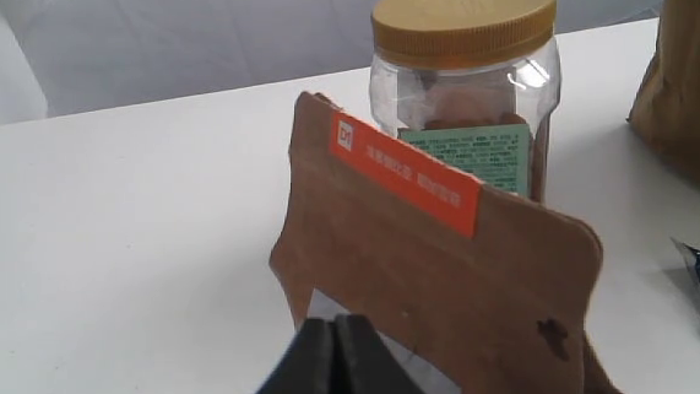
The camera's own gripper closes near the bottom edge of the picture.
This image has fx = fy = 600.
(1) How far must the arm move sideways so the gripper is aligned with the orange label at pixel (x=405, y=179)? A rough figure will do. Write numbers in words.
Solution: Twenty millimetres to the right
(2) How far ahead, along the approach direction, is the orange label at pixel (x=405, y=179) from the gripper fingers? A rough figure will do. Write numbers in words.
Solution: Sixty-three millimetres
